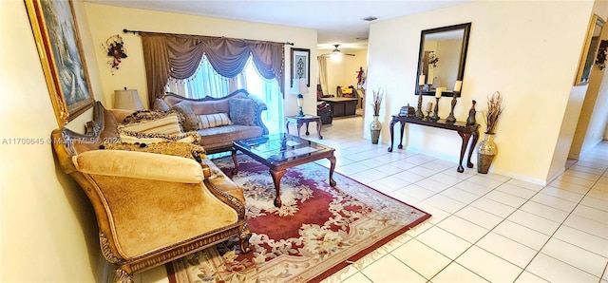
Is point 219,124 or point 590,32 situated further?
point 219,124

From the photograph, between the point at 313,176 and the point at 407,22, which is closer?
the point at 313,176

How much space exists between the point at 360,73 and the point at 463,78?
519cm

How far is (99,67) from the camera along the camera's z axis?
3365mm

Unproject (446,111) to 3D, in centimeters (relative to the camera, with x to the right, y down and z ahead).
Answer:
(215, -45, 377)

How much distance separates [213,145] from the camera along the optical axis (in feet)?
11.7

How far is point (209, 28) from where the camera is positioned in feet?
13.2

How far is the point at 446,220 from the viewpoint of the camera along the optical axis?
223 centimetres

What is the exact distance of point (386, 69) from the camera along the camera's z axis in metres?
4.47

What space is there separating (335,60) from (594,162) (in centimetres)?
680

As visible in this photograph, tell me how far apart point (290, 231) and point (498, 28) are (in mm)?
3468

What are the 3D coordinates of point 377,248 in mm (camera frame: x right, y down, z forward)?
(554, 805, 1887)

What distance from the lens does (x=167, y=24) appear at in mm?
3699

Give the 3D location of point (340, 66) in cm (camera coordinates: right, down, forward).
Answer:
(133, -275, 912)

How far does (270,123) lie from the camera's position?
5.27 metres

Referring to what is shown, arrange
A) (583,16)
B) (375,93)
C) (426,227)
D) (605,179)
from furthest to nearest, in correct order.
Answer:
(375,93) > (605,179) > (583,16) > (426,227)

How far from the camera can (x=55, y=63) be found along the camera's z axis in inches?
55.9

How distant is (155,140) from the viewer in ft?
6.21

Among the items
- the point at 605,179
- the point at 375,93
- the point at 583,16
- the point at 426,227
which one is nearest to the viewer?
the point at 426,227

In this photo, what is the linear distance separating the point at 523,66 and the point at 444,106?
1.02 m

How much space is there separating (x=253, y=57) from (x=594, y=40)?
14.7ft

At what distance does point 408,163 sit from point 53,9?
12.9 ft
